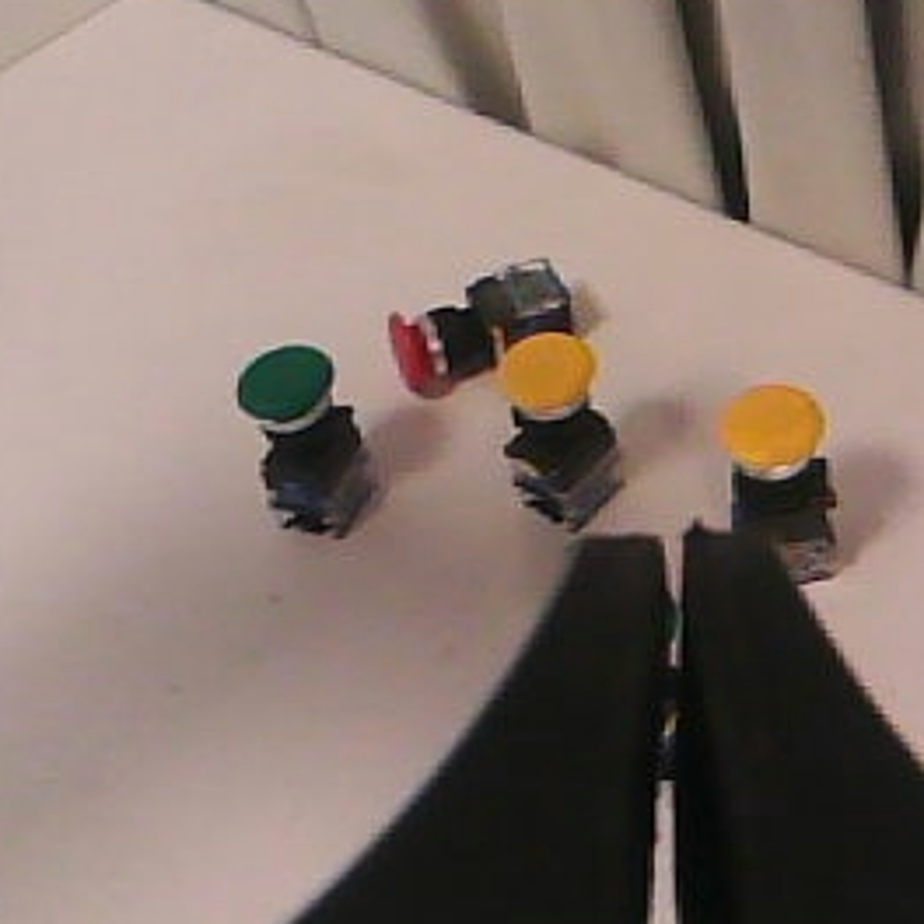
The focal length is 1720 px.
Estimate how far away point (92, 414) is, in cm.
77.9
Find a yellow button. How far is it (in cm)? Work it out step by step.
Pixel: (771, 425)
Endpoints: (722, 428), (824, 428)
Size in the image = 824 - 722 = 102 px
Physical size ≈ 3.6 cm
Distance = focal length * physical size / size in the image = 1720 * 3.6 / 102 = 60.7 cm
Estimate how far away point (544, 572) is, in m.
0.678
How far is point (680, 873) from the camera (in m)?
0.104
